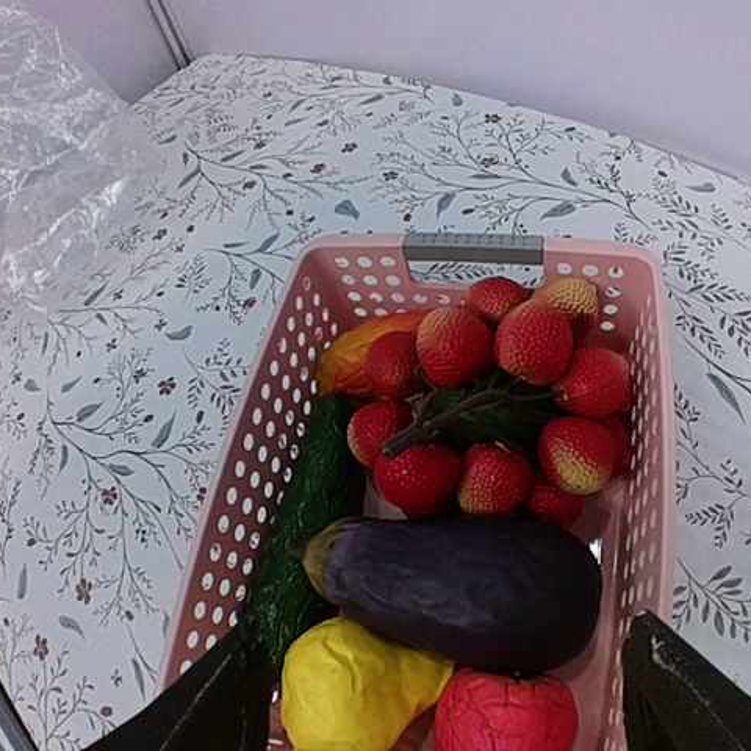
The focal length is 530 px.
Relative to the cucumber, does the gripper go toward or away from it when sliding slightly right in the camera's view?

away from

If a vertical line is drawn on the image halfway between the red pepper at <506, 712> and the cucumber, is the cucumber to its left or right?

left

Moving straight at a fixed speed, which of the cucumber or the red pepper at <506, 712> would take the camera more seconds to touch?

the cucumber

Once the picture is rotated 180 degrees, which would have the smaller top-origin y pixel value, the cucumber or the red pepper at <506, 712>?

the red pepper

